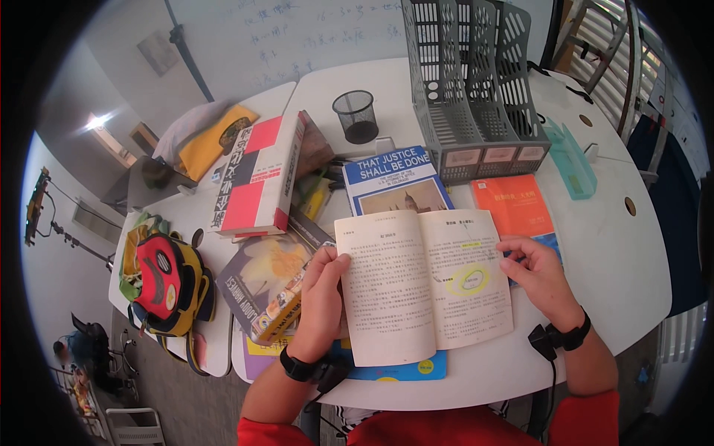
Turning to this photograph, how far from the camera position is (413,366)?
0.295m

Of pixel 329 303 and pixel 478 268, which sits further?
pixel 478 268

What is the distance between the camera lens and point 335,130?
52.5 cm

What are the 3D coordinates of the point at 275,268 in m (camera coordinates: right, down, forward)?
(-0.151, 0.064, 0.347)

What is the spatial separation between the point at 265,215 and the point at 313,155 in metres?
0.161

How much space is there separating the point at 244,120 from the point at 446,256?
60.1 centimetres

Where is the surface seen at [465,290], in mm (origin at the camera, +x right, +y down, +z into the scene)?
(141, 89, 302)

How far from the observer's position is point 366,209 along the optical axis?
1.269 feet

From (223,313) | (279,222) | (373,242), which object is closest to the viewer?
(373,242)

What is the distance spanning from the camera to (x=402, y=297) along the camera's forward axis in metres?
0.280

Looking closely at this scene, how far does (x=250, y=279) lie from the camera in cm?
34.5

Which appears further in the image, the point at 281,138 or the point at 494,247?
the point at 281,138

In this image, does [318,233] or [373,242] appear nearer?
[373,242]

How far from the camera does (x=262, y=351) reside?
13.66 inches

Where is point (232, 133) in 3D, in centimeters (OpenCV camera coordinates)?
(-36.6, -25.9, 49.6)

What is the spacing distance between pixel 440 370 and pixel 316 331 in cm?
19.5

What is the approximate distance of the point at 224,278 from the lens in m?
0.355

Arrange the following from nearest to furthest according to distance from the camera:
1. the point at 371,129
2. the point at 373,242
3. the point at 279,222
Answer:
1. the point at 373,242
2. the point at 279,222
3. the point at 371,129

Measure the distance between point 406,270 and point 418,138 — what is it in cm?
32.9

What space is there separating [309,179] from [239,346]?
15.20 inches

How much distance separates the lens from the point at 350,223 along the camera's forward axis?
307 millimetres

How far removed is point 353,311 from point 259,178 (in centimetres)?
28.9

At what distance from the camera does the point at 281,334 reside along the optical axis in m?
0.341
